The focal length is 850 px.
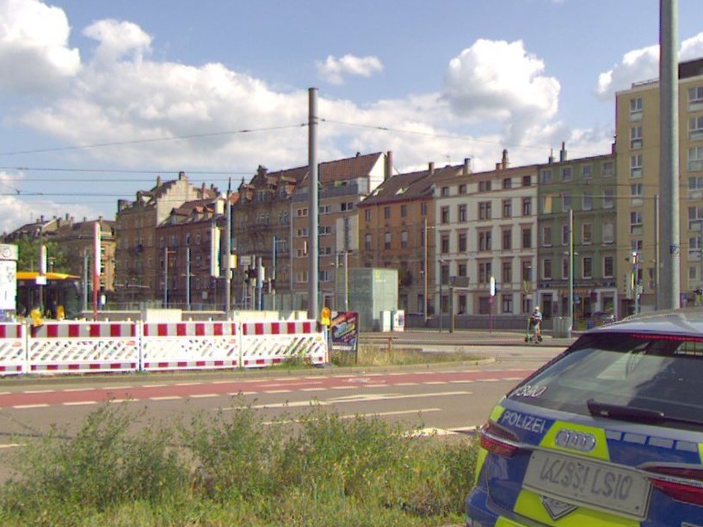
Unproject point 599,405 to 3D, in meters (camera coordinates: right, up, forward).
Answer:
(0.97, -0.54, 3.35)

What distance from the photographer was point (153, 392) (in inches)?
511

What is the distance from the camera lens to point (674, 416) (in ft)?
11.3

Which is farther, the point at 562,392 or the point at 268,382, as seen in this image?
the point at 268,382

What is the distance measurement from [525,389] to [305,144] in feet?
64.9

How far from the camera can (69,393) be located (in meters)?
13.0

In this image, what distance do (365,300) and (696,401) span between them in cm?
5401

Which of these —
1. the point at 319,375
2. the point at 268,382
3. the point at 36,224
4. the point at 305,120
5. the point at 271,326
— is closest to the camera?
the point at 268,382

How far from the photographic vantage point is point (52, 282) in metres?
37.8

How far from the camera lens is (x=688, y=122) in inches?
3198

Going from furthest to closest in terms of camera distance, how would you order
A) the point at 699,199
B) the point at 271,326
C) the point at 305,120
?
the point at 699,199
the point at 305,120
the point at 271,326

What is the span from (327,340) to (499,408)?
15.9 metres

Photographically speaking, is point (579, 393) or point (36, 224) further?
point (36, 224)

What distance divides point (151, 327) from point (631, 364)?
44.7 feet

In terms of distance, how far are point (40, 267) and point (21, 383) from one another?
2378 centimetres

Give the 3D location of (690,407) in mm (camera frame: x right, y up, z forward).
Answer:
(1383, -572, 3500)

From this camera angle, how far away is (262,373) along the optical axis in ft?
53.8

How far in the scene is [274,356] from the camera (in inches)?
736

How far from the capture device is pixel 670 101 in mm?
8281

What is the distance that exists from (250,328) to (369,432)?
11.7 m

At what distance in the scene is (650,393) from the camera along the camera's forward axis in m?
3.50

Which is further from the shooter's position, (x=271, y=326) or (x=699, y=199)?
(x=699, y=199)

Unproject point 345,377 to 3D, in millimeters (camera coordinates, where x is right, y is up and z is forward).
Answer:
(-131, -2060, 15757)
